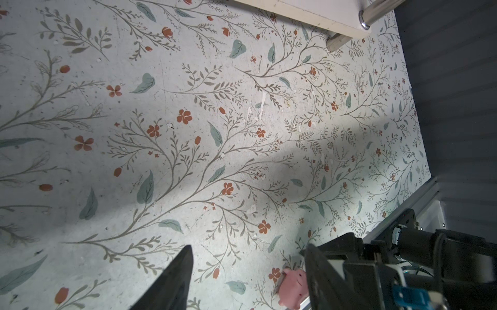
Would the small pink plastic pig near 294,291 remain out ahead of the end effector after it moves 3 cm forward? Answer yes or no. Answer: Yes
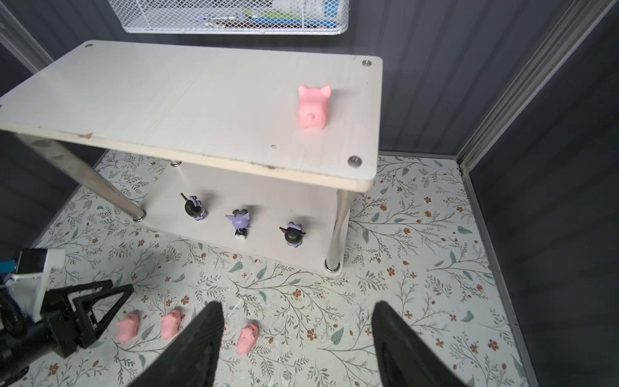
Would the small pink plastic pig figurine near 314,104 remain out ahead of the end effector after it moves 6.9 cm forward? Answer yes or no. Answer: Yes
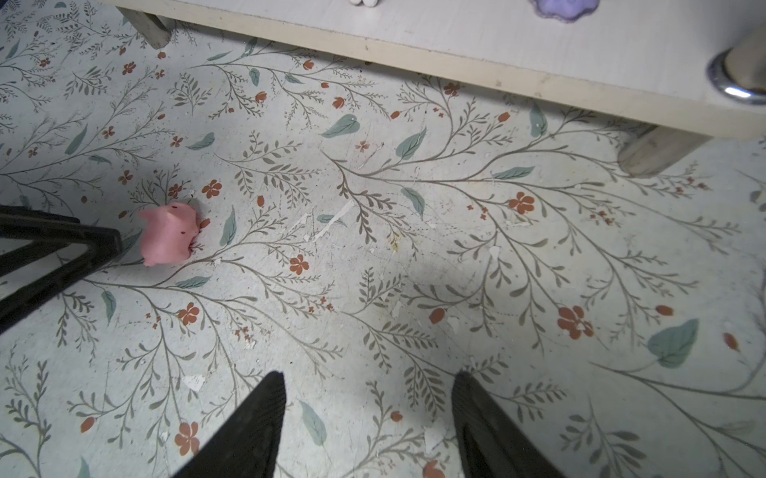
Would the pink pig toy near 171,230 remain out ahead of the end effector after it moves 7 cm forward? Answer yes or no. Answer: Yes
